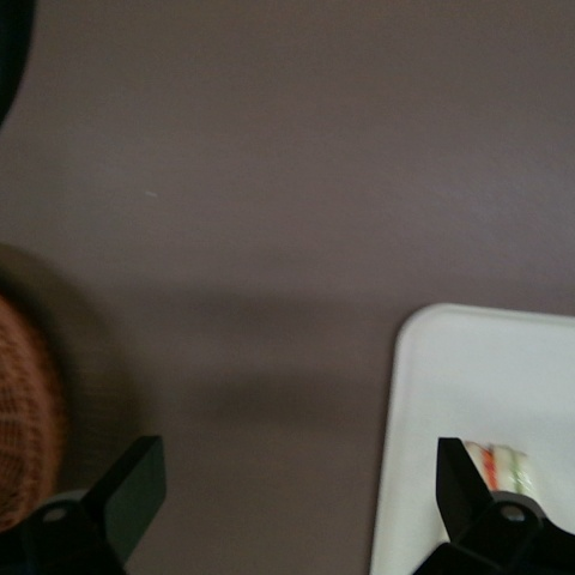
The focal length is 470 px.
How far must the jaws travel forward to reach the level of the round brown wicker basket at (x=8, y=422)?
roughly 18.3 centimeters

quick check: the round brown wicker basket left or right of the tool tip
left

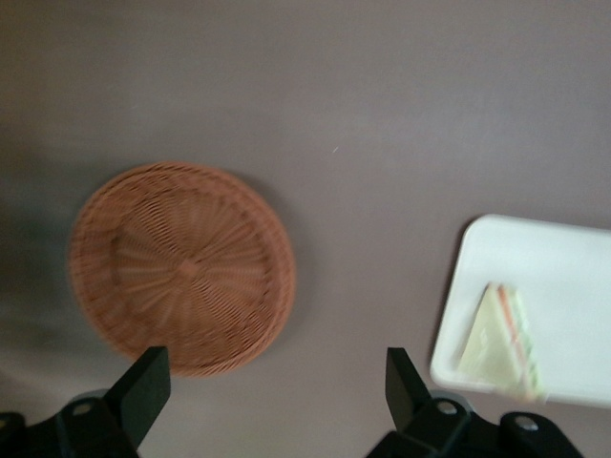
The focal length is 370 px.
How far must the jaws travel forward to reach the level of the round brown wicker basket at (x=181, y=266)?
roughly 35.0 centimeters

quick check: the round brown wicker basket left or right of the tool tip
left

